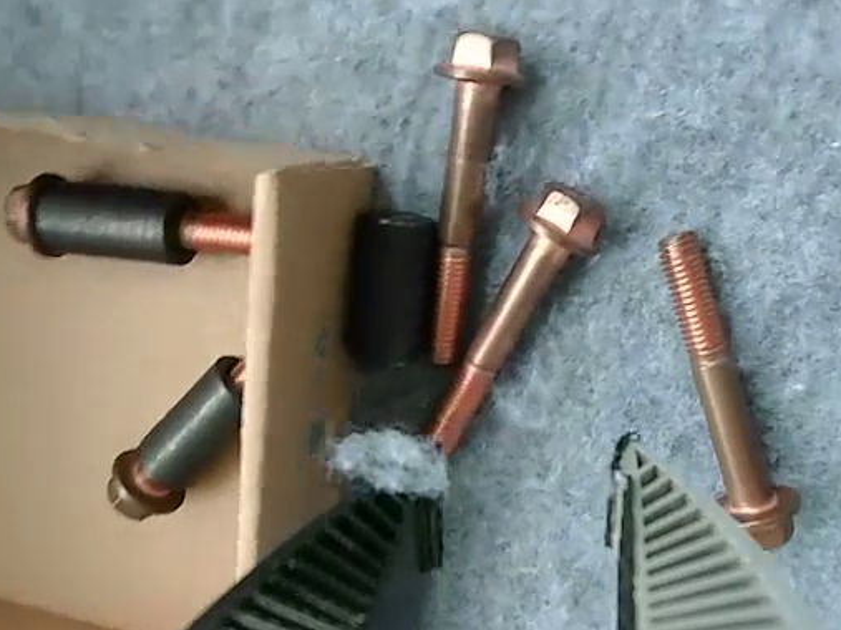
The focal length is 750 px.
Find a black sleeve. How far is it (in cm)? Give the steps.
Pixel: (390, 287)
Opposite edges: (384, 369), (397, 212)
Size in pixels = sqrt((397 - 384)^2 + (369 - 212)^2) = 158 px
True size: about 3.7 cm
Depth = focal length * true size / size in pixels = 750 * 3.7 / 158 = 17.6 cm
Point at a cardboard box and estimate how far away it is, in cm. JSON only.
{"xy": [294, 339], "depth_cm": 15.2}
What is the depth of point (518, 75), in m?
0.158
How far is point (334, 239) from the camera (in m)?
0.163
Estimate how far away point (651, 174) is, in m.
0.168
